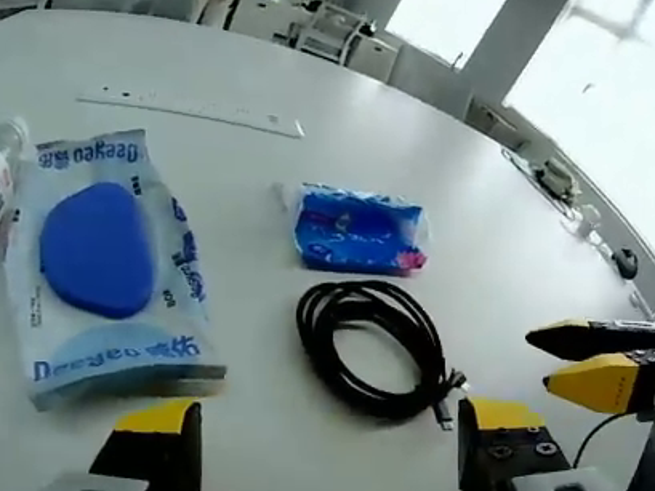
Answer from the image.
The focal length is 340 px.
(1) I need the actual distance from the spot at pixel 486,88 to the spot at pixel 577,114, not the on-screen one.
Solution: 872mm
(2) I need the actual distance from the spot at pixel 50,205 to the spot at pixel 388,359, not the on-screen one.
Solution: 263mm
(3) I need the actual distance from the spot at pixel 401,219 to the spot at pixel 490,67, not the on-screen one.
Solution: 2858mm
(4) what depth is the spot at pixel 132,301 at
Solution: 164mm
